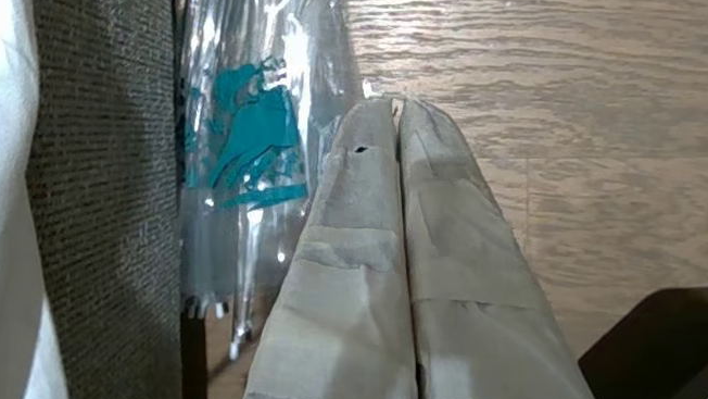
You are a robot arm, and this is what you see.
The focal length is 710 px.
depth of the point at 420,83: 54.8 centimeters
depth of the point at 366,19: 54.3 centimeters
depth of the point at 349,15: 54.1 centimeters
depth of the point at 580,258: 56.3 centimeters
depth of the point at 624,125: 55.0 centimeters
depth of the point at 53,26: 25.9 centimeters
